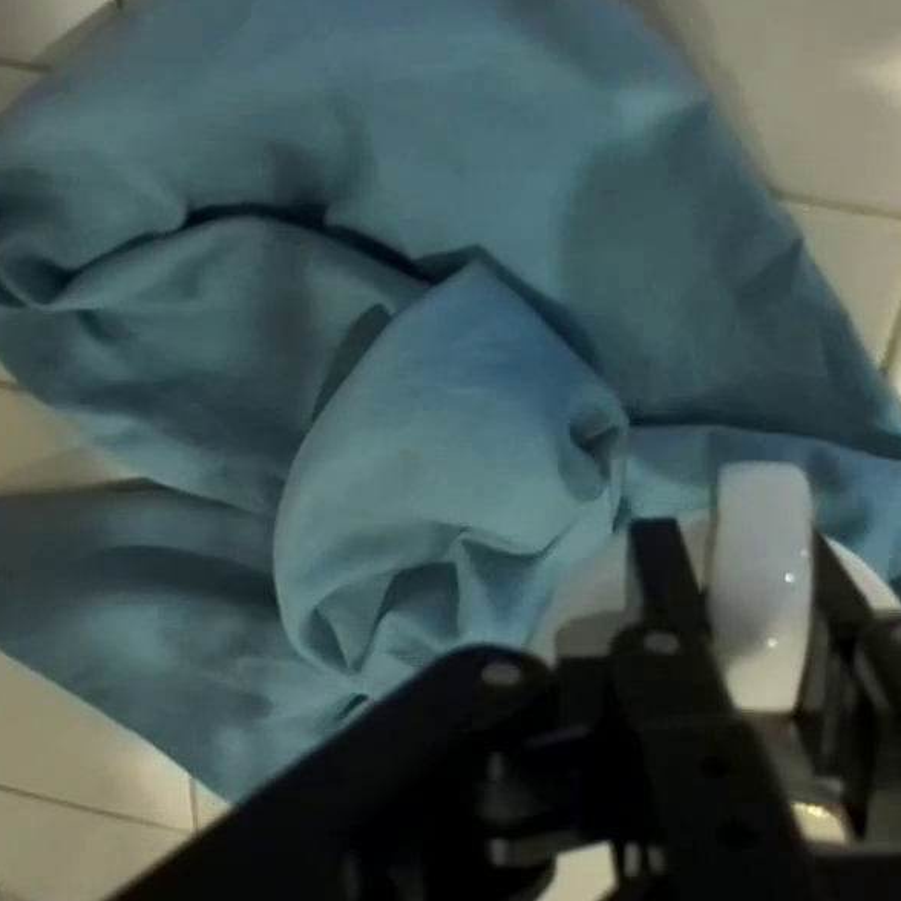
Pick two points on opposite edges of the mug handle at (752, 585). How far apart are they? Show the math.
Actual size ≈ 1.3 cm
Edges: (707, 583), (811, 588)
Apparent size = √((811 - 707)² + (588 - 583)²) = 104 px
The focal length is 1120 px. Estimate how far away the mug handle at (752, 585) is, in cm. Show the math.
Distance = focal length · actual size / apparent size = 1120 · 1.3 / 104 = 14.0 cm
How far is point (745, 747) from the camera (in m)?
0.10
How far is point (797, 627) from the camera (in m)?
0.14
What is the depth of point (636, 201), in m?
0.28
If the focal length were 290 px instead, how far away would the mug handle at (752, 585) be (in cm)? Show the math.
Distance = focal length · actual size / apparent size = 290 · 1.3 / 104 = 3.6 cm
